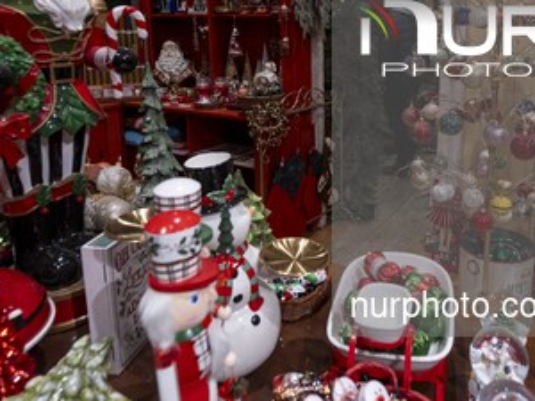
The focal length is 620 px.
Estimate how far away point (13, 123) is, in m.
1.33
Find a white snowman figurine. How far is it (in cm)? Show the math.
Location: (239, 280)
Opposite edges: (193, 157), (259, 366)
Span in pixels = sqrt((259 - 193)^2 + (366 - 157)^2) = 219 px
Real span: about 41.8 cm
Depth = focal length * real span / span in pixels = 620 * 41.8 / 219 = 118.3 cm
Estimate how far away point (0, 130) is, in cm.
131.0
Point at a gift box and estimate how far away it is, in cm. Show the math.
Location: (116, 294)
Opposite edges: (113, 239), (120, 371)
Span in pixels = sqrt((120 - 113)^2 + (371 - 239)^2) = 132 px
Real span: about 27.0 cm
Depth = focal length * real span / span in pixels = 620 * 27.0 / 132 = 126.8 cm
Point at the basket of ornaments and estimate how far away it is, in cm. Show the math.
Location: (393, 310)
Opposite edges: (334, 300), (452, 323)
Span in pixels = sqrt((452 - 334)^2 + (323 - 300)^2) = 120 px
Real span: about 25.1 cm
Depth = focal length * real span / span in pixels = 620 * 25.1 / 120 = 129.7 cm
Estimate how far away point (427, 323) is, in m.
1.30
